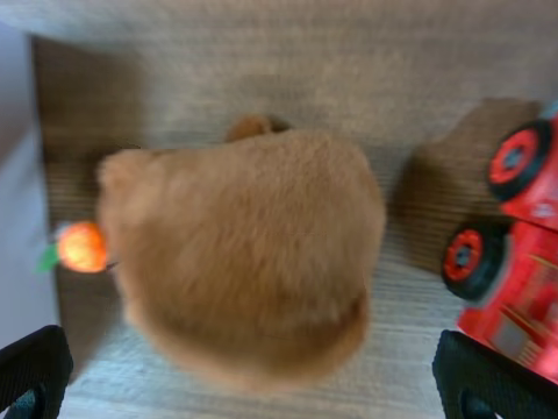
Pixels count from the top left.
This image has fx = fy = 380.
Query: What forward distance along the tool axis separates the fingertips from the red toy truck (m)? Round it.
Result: Around 0.03m forward.
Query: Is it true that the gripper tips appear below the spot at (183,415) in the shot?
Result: No.
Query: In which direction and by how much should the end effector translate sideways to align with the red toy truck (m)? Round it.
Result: My estimate is 0.09m right.
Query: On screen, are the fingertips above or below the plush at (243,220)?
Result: The fingertips appear below the plush at (243,220) in the image.
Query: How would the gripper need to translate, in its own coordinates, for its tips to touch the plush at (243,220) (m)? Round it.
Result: Approximately 0.00m left, 0.03m up and 0.02m forward.
